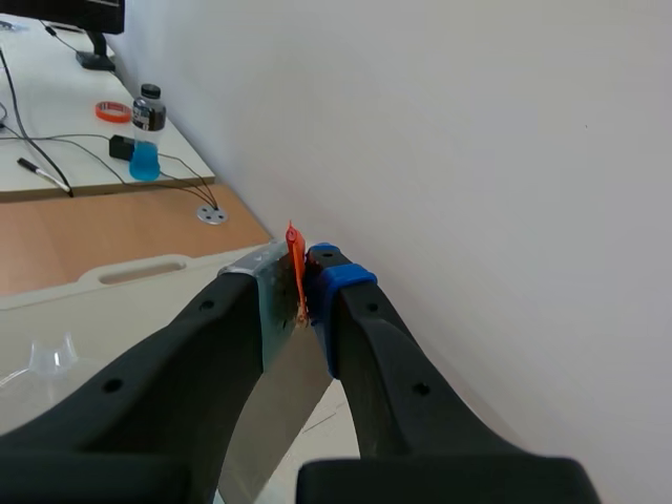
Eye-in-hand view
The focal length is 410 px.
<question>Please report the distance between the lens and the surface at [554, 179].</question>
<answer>0.520m</answer>
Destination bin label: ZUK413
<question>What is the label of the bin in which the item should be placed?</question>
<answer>The item should be placed in the bin labelled ZUK413.</answer>
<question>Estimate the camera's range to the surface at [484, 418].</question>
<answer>0.657m</answer>
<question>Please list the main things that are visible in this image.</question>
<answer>In view are a dark gripper, a thin orange-red object, a beige container, a bottle with blue at its base, a roll of orange tape, several cables, part of a dark screen on a stand, and a pale wall.</answer>
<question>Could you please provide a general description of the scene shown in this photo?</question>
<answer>The photo shows a dark two-fingered gripper holding a thin orange-red object in front of a plain, pale wall. Behind it are a beige container with a handle slot and a wood-coloured surface. Farther back, a white surface holds cables and several other items.</answer>
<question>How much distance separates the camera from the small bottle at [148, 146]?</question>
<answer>0.949m</answer>
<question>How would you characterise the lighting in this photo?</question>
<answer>The lighting is soft and fairly even, with no harsh glare on the wall.</answer>
